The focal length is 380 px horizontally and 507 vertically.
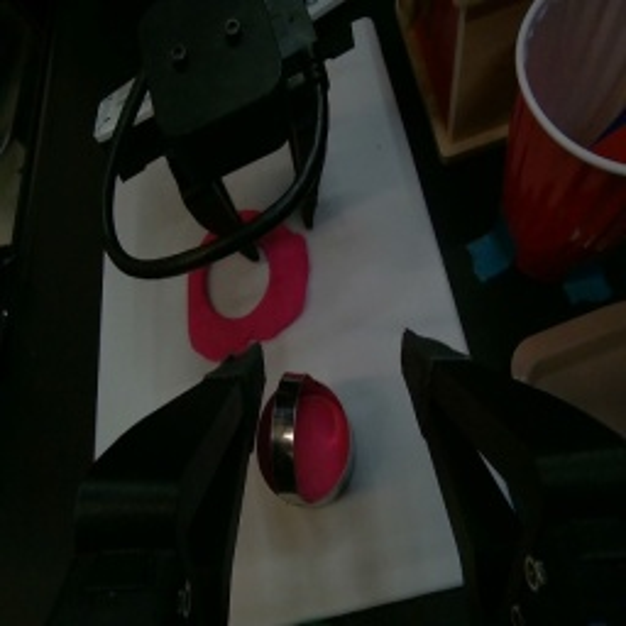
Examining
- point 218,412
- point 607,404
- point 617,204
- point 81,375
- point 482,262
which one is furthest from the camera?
point 81,375

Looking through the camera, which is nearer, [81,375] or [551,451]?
[551,451]

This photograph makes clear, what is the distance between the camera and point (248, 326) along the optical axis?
0.922ft

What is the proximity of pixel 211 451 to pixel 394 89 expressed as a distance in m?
0.299

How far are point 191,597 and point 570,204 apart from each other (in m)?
0.194

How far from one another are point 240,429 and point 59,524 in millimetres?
232

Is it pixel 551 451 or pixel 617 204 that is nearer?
pixel 551 451

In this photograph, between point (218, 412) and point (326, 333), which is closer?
point (218, 412)

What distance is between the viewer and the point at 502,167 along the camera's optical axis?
274 mm

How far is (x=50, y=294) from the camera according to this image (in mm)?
341

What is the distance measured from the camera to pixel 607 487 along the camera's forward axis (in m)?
0.070

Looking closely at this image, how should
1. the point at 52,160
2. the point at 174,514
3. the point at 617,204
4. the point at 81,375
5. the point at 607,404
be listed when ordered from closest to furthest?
the point at 174,514
the point at 617,204
the point at 607,404
the point at 81,375
the point at 52,160

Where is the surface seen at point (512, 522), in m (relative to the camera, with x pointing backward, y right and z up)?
(-0.103, 0.055, -0.042)

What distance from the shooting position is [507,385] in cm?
9.7

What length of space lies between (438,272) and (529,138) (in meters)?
0.095

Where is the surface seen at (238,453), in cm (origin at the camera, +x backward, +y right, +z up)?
(-11.8, -2.2, -3.2)

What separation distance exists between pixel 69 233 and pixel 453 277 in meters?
0.343

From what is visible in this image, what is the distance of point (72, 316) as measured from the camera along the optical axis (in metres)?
0.327

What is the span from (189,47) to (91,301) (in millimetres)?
210

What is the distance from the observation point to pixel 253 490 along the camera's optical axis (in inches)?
9.61

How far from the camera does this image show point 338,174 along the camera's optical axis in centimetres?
30.5

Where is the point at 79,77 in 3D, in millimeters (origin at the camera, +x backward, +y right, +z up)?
(-438, -267, 206)

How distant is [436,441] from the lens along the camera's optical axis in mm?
119
